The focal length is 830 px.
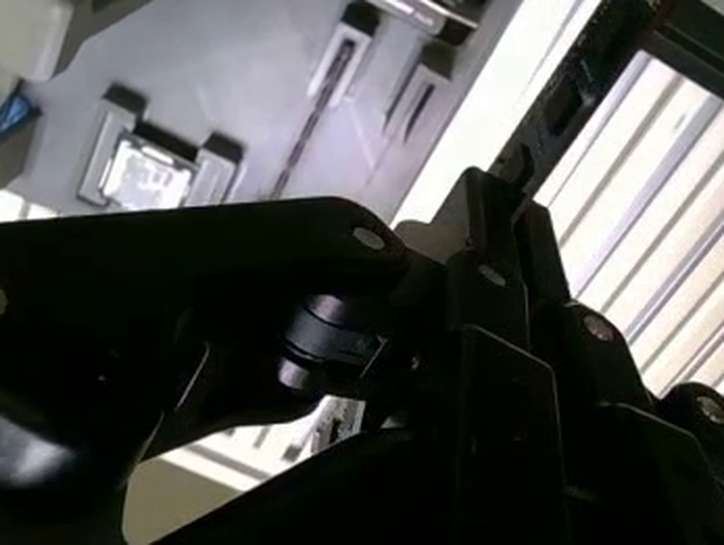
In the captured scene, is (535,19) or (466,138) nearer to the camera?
(535,19)

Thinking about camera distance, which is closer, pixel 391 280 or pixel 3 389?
pixel 3 389

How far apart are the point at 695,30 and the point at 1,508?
0.177 meters

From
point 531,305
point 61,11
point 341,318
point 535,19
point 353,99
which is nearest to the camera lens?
point 341,318

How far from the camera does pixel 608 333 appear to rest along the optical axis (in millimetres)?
121

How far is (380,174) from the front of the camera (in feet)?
1.246

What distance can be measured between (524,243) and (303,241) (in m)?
0.051

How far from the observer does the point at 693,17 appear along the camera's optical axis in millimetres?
185

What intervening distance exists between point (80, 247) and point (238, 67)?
0.948 ft

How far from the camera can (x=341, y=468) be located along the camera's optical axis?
0.082 metres

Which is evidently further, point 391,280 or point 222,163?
point 222,163

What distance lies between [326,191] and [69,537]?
321 millimetres

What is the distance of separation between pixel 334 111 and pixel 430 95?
4.9 centimetres

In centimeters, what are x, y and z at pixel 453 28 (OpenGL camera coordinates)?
(3.1, 8.3, -27.7)

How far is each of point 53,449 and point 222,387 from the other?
0.033 metres

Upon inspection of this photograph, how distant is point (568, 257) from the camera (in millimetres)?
393

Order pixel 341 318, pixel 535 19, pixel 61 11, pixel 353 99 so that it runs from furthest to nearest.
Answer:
pixel 353 99 → pixel 535 19 → pixel 61 11 → pixel 341 318

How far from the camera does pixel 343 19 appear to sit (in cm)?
32.7

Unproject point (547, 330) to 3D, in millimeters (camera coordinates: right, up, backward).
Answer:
(28, -9, -121)

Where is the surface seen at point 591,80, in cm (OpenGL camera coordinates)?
(4.2, 3.5, -14.5)

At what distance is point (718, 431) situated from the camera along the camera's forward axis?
10.7 cm

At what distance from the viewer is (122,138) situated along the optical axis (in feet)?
1.231

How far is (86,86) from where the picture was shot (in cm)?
37.5
